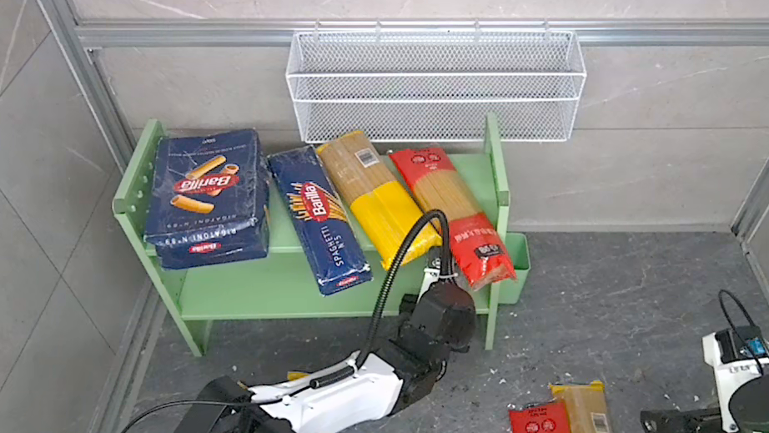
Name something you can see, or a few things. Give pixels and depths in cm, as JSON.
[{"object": "white wire mesh basket", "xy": [335, 97], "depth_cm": 95.2}]
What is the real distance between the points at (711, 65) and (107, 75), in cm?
99.3
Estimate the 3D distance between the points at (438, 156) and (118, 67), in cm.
54.9
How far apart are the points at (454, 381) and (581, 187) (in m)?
0.470
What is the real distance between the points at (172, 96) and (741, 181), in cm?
106.0
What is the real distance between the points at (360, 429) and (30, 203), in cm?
56.3
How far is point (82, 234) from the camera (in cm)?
98.9
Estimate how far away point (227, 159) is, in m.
0.850
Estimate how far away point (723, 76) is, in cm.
100.4
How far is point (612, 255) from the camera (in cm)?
118.7
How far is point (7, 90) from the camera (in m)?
0.807
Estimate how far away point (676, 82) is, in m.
1.018
